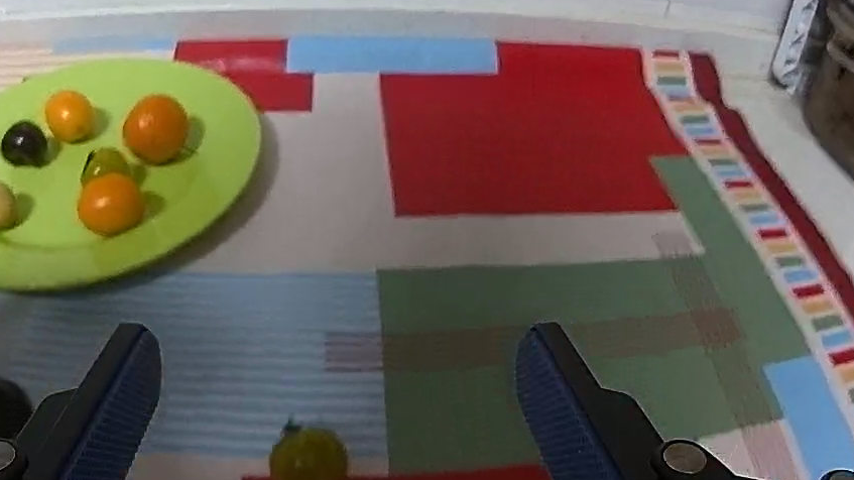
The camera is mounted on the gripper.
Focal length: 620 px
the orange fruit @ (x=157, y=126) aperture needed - 0.037 meters
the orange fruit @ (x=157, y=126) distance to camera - 0.333 meters
